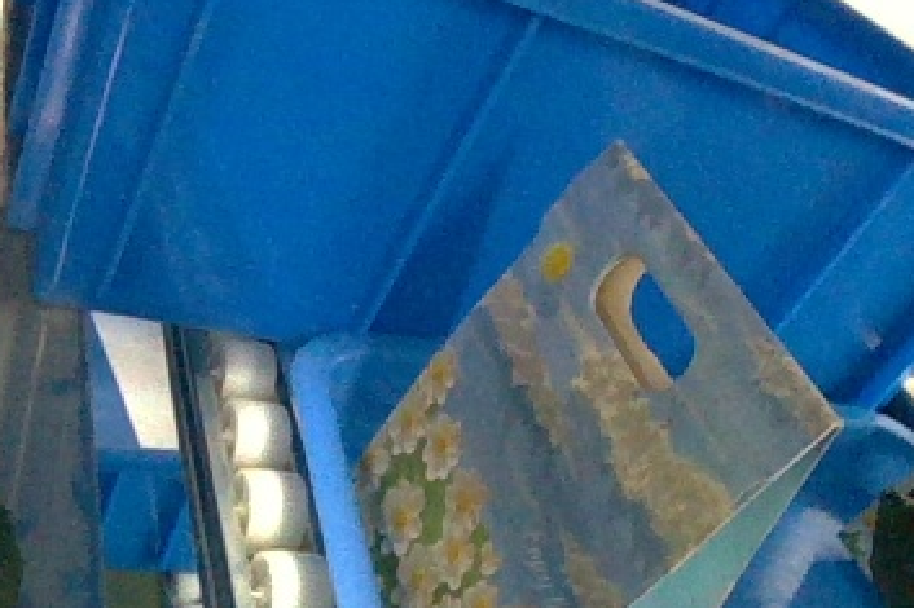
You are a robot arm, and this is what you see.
Question: Please say whether the blue bin at 358,16 lies to the right of the robot's hand. (yes/no)
Answer: No.

Question: Forward distance along the approach axis, fingertips to the blue bin at 358,16? Report lengths in cm.
Answer: 24.2 centimeters.

